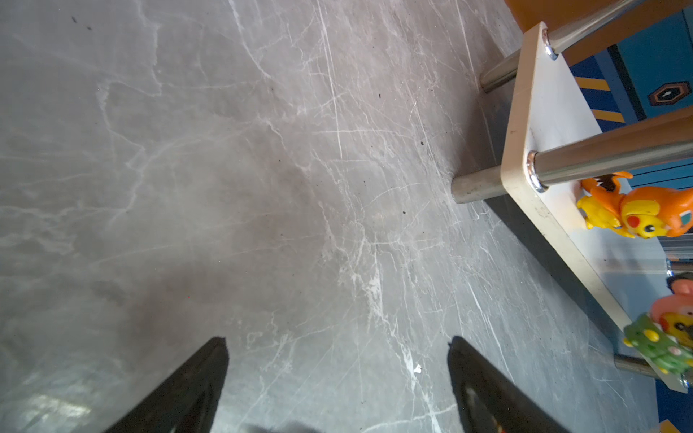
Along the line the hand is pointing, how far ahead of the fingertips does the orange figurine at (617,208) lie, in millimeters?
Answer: 112
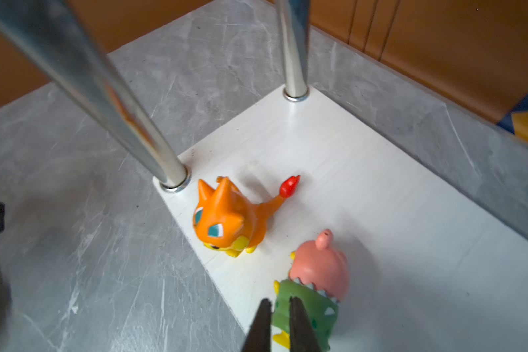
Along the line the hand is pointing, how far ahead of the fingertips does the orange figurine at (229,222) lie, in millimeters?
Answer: 45
